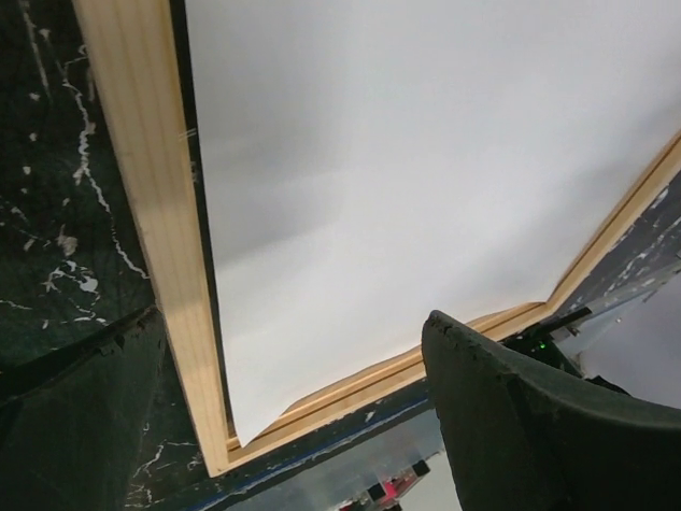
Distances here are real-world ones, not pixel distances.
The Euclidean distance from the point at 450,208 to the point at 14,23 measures 0.198 m.
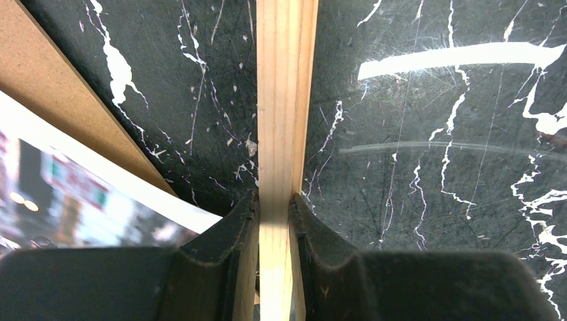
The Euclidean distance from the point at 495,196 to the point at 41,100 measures 0.228 m.
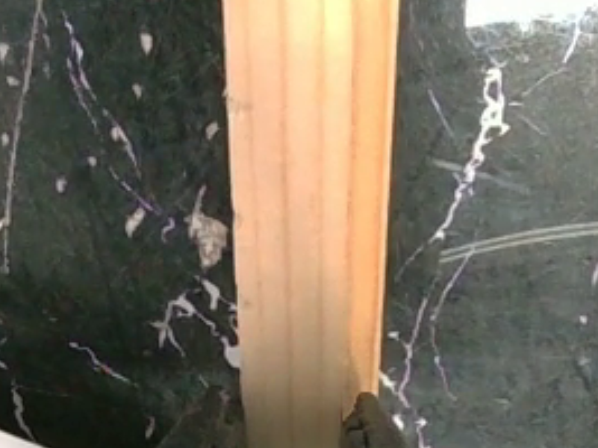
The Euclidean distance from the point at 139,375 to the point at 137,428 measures 0.012 m.
